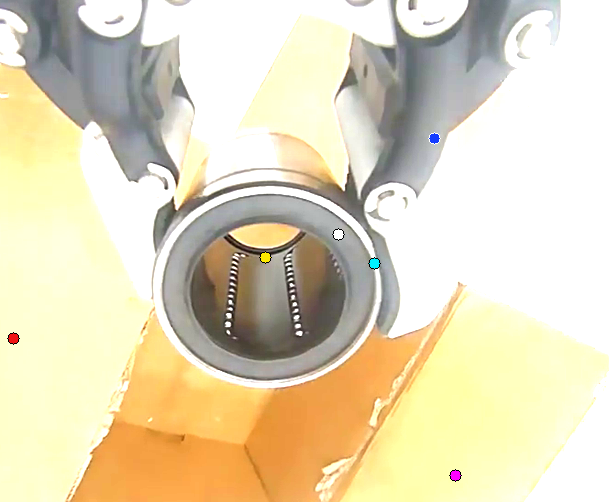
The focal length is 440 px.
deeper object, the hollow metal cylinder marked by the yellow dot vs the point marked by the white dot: The hollow metal cylinder marked by the yellow dot.
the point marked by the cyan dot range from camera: 10.3 cm.
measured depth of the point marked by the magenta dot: 35.2 cm.
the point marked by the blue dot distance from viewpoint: 8.4 cm.
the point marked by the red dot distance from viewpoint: 20.5 cm.
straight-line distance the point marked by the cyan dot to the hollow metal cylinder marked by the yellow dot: 6.0 cm.
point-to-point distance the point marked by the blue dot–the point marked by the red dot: 22.0 cm.
